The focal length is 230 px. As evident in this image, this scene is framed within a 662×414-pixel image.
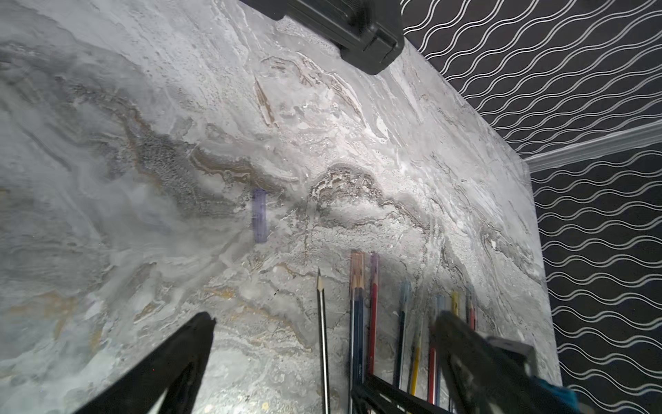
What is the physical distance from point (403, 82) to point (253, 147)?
0.309 m

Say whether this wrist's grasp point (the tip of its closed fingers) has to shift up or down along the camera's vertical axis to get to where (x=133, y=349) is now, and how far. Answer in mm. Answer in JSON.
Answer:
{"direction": "down", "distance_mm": 44}

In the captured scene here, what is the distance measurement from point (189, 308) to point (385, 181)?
261mm

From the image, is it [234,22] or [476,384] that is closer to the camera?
[476,384]

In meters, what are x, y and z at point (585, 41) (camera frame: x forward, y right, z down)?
(0.447, 0.505, -0.279)

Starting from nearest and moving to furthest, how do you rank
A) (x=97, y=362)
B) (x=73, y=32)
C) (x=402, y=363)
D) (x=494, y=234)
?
(x=97, y=362) < (x=73, y=32) < (x=402, y=363) < (x=494, y=234)

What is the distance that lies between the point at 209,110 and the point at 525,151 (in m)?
0.894

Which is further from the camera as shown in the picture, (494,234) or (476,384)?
(494,234)

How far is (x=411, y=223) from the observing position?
342 millimetres

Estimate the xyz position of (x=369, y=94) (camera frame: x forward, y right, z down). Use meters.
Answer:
(0.345, 0.065, -0.142)

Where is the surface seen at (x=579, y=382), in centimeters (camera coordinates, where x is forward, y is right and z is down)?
(53.8, 58.9, 40.5)

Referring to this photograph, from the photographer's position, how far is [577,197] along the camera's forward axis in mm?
652

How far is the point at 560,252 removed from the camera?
0.639 m

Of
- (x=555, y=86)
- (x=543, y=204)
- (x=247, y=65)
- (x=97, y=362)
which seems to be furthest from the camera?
(x=543, y=204)

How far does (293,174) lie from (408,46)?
374mm

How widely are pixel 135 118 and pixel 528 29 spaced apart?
64.8cm

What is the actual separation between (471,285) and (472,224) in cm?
10.9

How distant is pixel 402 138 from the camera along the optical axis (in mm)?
371

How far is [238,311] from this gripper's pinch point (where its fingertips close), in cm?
12.6

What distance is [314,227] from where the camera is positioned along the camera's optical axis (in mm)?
247

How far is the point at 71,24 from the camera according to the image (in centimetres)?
16.7

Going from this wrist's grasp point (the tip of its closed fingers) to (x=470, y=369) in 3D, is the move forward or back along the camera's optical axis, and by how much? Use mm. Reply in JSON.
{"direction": "back", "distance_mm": 20}

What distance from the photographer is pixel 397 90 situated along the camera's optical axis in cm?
39.2

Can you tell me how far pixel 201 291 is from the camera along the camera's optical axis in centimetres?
17.9

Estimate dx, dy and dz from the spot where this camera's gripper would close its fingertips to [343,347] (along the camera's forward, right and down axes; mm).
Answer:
(143, 18, 95)

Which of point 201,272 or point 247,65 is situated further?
point 247,65

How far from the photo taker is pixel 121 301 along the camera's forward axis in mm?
153
